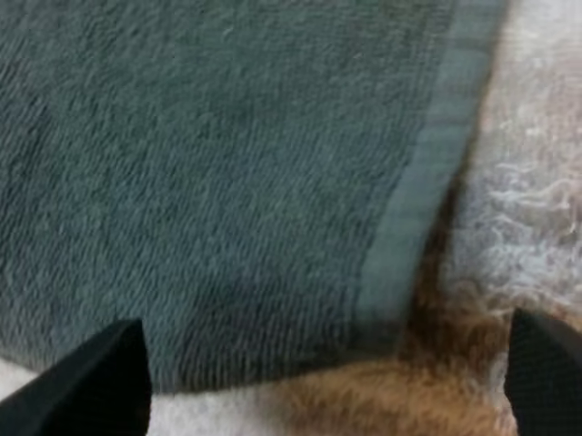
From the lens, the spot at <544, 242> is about 5 inches away.
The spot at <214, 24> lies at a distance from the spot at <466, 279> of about 4 inches.
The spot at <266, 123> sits 6 inches from the camera.
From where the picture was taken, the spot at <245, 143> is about 6 inches away.
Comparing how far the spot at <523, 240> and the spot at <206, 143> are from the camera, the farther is the spot at <206, 143>.
